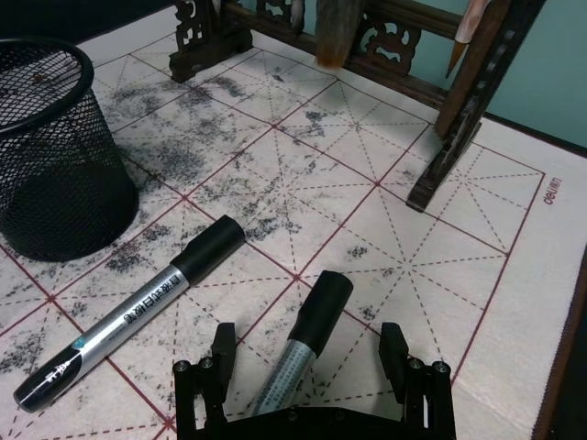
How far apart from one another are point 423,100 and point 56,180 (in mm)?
230

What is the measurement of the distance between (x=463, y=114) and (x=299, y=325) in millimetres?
158

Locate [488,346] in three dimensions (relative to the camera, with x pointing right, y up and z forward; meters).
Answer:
(0.106, -0.069, 0.195)

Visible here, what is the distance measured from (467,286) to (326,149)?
0.143 metres

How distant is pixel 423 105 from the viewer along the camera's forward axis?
1.098 feet

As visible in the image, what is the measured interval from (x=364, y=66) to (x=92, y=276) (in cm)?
23.1

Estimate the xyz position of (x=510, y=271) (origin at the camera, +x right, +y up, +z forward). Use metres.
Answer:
(0.136, -0.032, 0.225)

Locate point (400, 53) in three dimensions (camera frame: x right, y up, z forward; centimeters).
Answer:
(7.3, 11.5, 24.5)

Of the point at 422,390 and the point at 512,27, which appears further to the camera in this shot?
the point at 512,27

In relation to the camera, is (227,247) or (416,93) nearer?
(227,247)

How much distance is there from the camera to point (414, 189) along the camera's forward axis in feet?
0.814

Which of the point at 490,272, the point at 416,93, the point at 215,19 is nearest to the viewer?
the point at 490,272

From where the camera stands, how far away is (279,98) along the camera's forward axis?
33.0 cm

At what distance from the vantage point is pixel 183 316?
0.200m

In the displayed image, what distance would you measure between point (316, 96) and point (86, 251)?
0.230 meters

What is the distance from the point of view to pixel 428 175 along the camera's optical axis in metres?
0.244

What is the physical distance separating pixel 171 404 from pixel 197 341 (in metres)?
0.032

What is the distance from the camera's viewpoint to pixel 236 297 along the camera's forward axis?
0.685 ft

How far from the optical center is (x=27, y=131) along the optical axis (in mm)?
152

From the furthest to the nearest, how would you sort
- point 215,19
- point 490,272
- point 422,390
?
point 215,19 > point 490,272 > point 422,390

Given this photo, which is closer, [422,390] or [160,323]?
[422,390]

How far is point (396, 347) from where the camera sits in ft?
0.496

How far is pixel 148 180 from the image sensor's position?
26.3 cm
